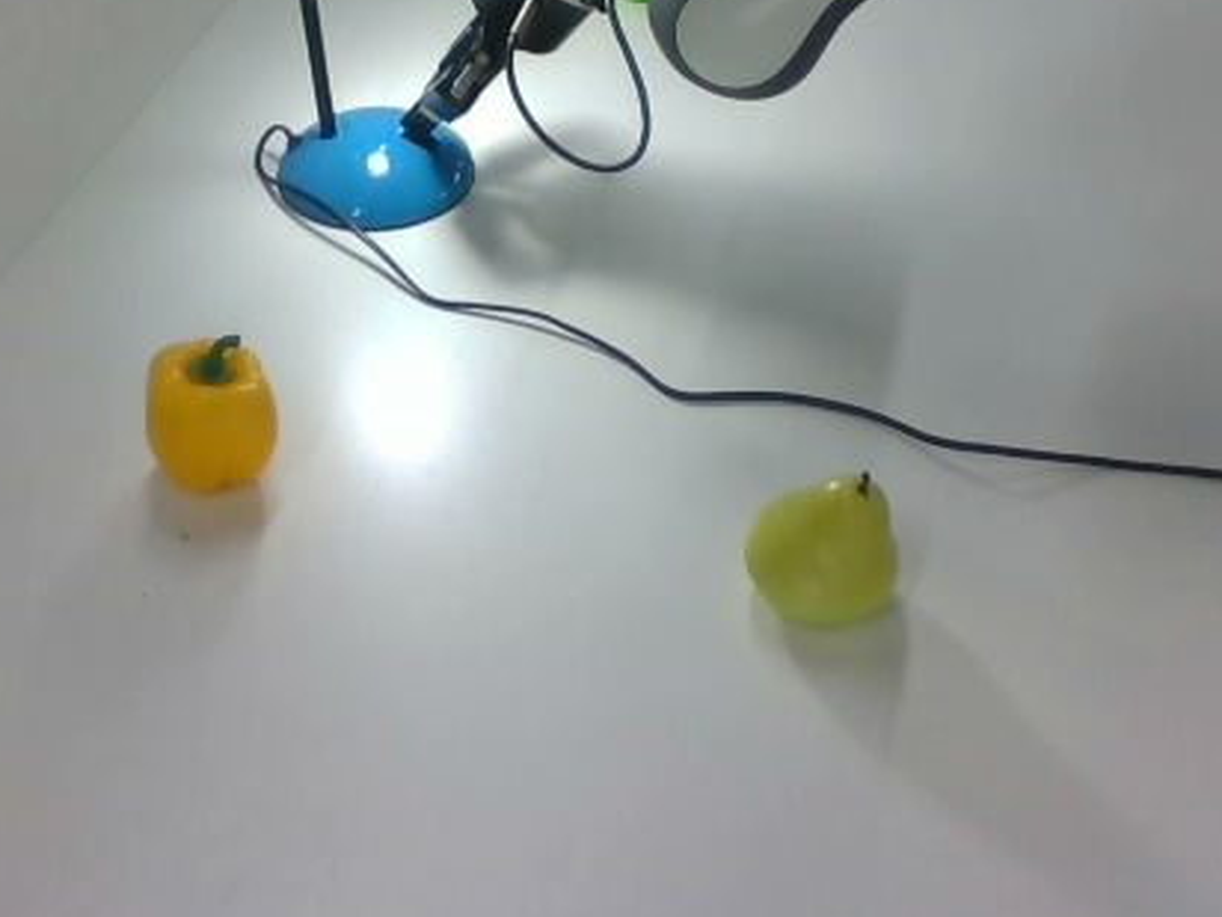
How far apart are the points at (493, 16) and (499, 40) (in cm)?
1.6
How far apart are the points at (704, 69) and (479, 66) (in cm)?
19.8
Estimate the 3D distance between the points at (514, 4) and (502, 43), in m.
0.030
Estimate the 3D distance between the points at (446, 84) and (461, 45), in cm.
4.0
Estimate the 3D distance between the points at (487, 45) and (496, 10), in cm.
2.6
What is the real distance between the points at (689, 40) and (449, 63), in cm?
23.8
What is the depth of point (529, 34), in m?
1.144
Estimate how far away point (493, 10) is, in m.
1.144
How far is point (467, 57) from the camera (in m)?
1.164
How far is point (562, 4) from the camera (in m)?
1.135
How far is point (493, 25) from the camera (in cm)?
114.8
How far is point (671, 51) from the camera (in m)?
1.025
